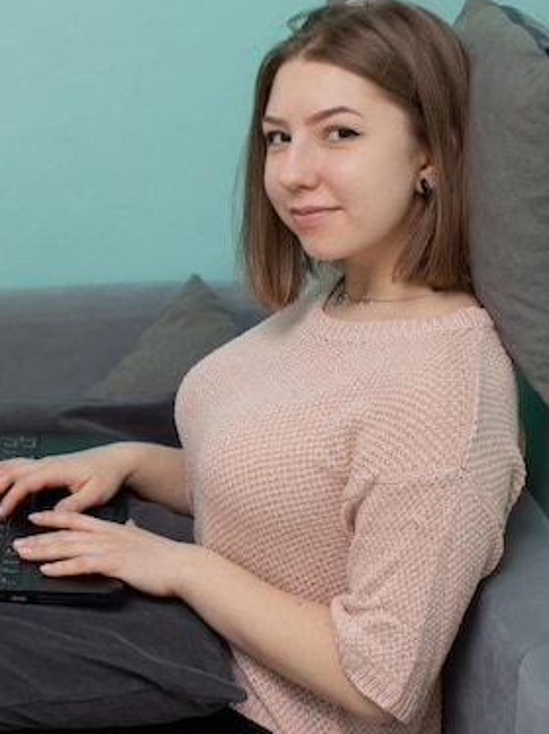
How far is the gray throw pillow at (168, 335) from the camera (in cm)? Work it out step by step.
Endpoints: (201, 278), (89, 400)
Real size ≈ 21.9 cm
Apparent size = sqrt((201 - 89)^2 + (400 - 278)^2) = 166 px
Focal length ≈ 1480 px
Distance from the camera = focal length * real size / apparent size = 1480 * 21.9 / 166 = 195.3 cm
